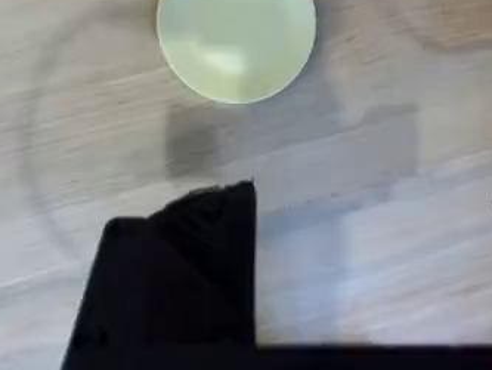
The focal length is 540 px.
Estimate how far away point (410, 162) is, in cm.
42.8
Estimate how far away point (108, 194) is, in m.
0.411
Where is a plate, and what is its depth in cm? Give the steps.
Pixel: (235, 21)
Opposite edges: (155, 22), (315, 22)
Apparent size = 315 - 155 = 160 px
Physical size ≈ 11.6 cm
Distance = focal length · physical size / apparent size = 540 · 11.6 / 160 = 39.1 cm
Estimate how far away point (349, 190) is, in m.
0.427
